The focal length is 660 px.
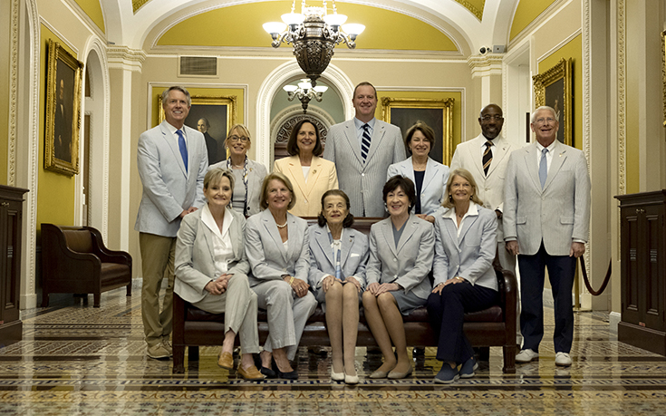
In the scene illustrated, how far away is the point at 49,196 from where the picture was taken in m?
7.91

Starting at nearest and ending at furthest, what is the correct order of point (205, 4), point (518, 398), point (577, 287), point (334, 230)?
point (518, 398), point (334, 230), point (577, 287), point (205, 4)

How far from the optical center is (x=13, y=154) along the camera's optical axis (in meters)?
6.08

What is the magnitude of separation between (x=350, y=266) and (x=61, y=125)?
18.3 ft

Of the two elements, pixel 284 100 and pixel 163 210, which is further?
pixel 284 100

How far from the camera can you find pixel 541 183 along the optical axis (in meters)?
4.27

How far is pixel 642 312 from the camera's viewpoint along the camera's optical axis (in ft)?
16.0

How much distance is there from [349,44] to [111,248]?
187 inches

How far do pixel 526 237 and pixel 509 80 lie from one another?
6.43 meters

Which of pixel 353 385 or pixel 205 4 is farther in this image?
pixel 205 4

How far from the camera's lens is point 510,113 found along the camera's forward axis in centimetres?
1001

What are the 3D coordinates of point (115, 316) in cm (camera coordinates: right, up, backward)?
(-218, -109, -659)

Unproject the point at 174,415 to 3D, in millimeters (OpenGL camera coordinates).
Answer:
(-720, -942, -2993)

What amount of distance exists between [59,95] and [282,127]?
9.08 metres

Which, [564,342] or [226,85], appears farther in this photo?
[226,85]

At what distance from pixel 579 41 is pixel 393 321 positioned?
17.2 ft

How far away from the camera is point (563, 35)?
26.2 feet

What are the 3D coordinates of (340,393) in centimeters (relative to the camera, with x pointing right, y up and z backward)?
(4, -97, -343)

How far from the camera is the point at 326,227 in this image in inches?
159

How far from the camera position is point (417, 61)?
10.6 metres

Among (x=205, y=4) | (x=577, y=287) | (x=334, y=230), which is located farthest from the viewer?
(x=205, y=4)

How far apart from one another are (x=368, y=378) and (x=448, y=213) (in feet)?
3.69

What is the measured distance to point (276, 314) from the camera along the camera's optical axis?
372cm
